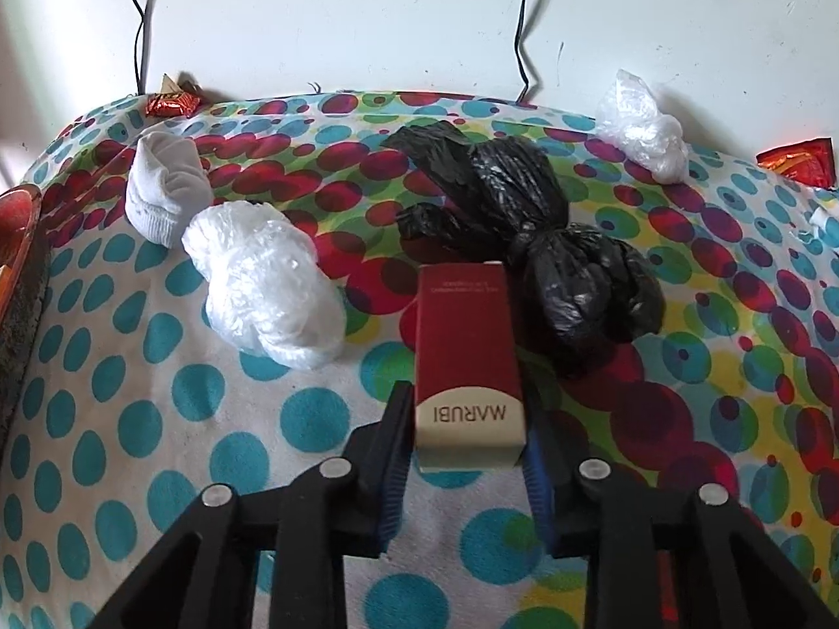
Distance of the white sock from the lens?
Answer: 5.4 inches, roughly.
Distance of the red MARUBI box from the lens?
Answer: 4.3 inches, roughly.
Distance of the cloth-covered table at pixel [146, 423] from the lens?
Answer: 4.5 inches, roughly.
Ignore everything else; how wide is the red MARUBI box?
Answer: Roughly 1.1 inches.
